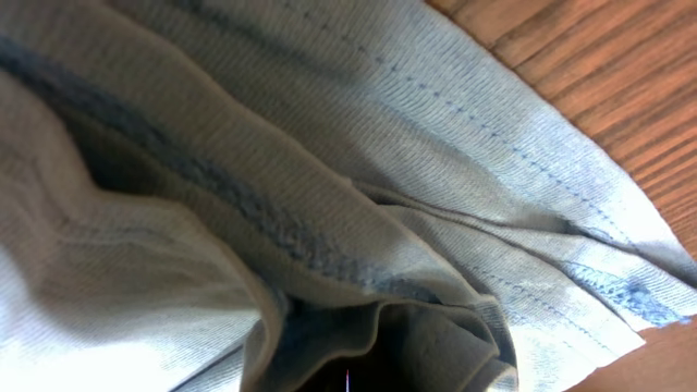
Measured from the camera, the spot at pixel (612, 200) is 7.9 cm away.
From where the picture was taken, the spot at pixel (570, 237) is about 8.5 cm away.
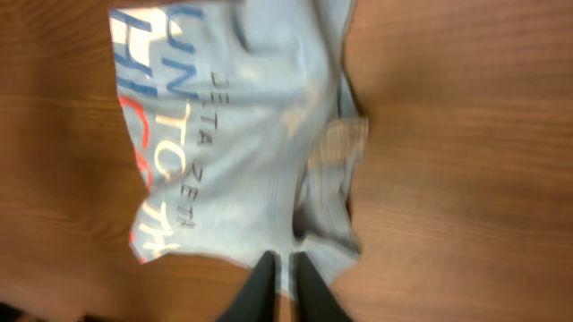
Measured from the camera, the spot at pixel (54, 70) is 31.1 cm away.
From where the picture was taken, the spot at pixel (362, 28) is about 19.5 cm away.
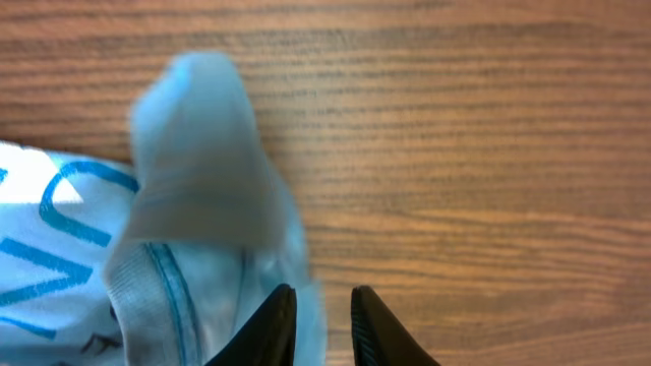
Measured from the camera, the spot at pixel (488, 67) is 19.6 cm away.
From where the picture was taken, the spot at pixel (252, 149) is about 16.5 cm away.
